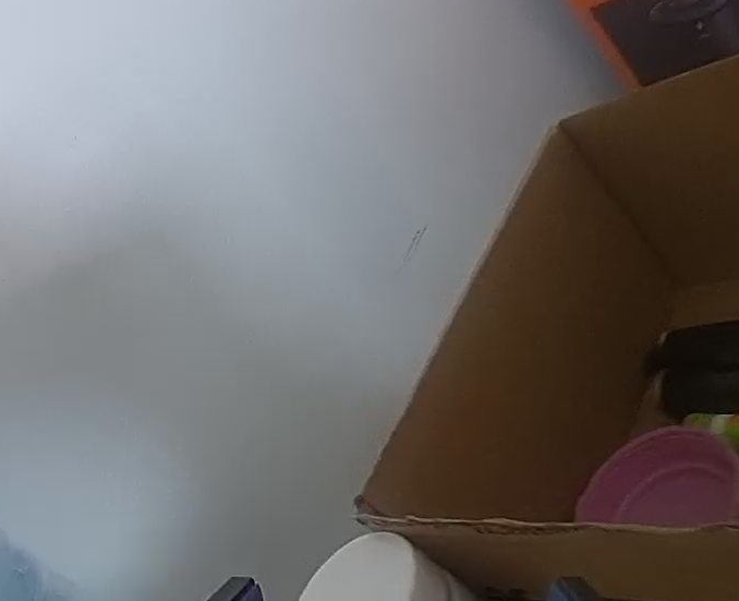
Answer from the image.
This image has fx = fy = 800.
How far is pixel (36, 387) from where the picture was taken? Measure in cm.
76.3

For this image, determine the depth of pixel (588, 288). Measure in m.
0.337

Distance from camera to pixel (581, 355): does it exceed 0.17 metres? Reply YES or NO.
YES

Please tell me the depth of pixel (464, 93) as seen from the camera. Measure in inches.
48.8

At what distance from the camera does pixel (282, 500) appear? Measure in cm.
92.1

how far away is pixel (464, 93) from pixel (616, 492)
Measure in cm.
102.2

